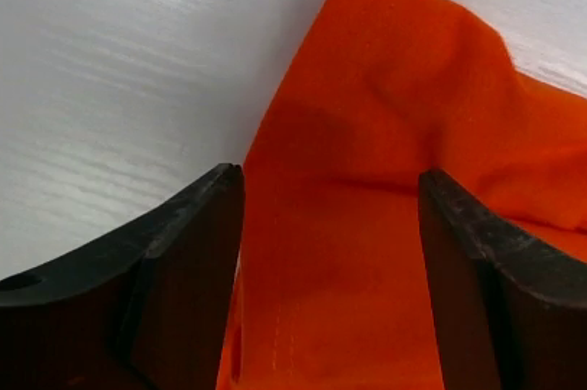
the orange cloth at (x=399, y=87) left-right relation to gripper: Right.
the orange cloth at (x=399, y=87) depth (from camera): 6.7in.
